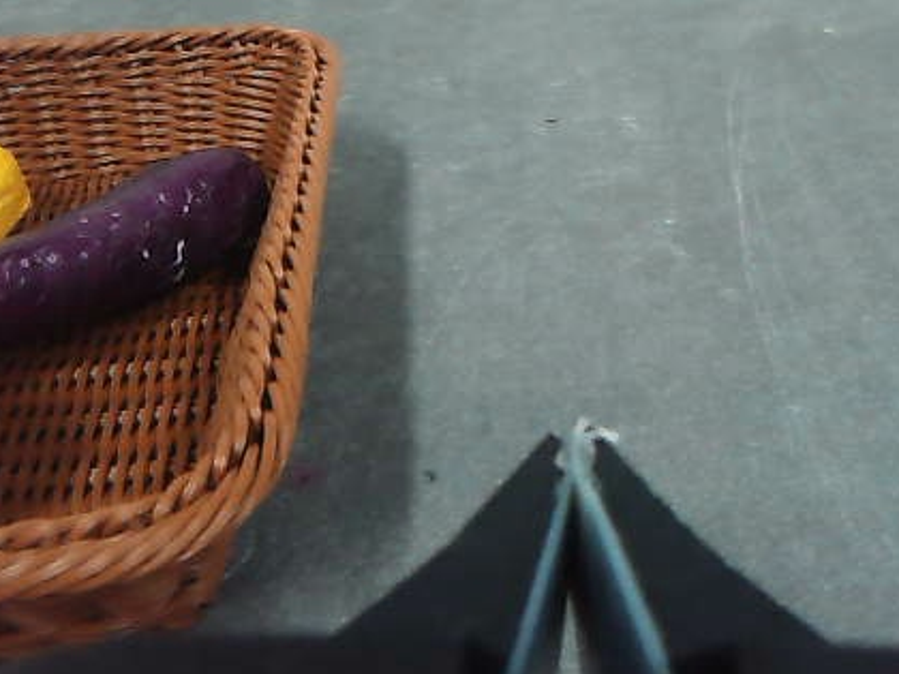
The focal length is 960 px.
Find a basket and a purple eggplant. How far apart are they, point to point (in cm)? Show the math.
Basket: at (146, 426), depth ≈ 28.7 cm
Purple eggplant: at (193, 208), depth ≈ 31.9 cm
Gap across the image ≈ 6.7 cm
Depth gap = 31.9 - 28.7 = 3.2 cm
Total distance = √(gap across the image² + depth gap²) = √(6.7² + 3.2²) = 7.4 cm
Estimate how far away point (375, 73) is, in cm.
53.5
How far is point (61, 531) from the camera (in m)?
0.186
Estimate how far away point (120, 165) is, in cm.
40.6
